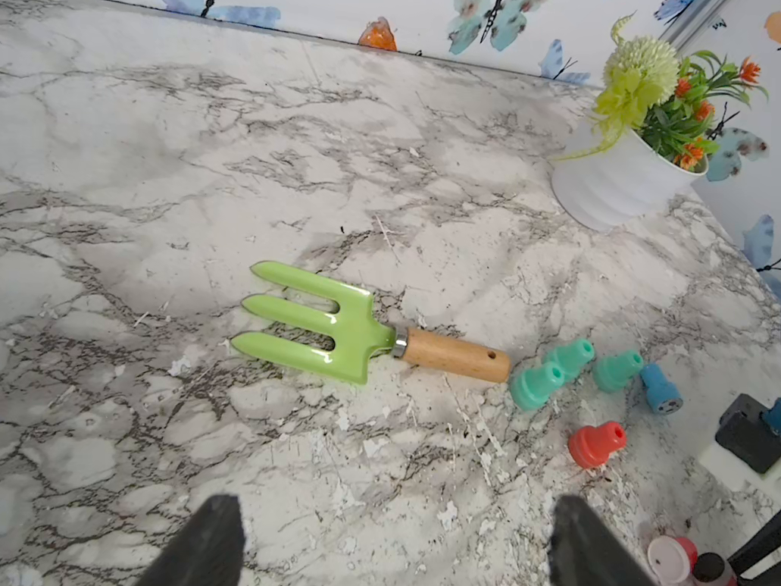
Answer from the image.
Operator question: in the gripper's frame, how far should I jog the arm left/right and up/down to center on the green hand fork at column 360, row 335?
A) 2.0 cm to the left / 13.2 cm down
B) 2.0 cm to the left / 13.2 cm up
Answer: A) 2.0 cm to the left / 13.2 cm down
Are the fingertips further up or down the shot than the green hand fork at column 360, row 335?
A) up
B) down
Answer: B) down
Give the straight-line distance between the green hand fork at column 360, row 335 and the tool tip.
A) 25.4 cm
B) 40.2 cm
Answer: A) 25.4 cm
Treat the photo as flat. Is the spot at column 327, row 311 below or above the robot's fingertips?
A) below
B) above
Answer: B) above
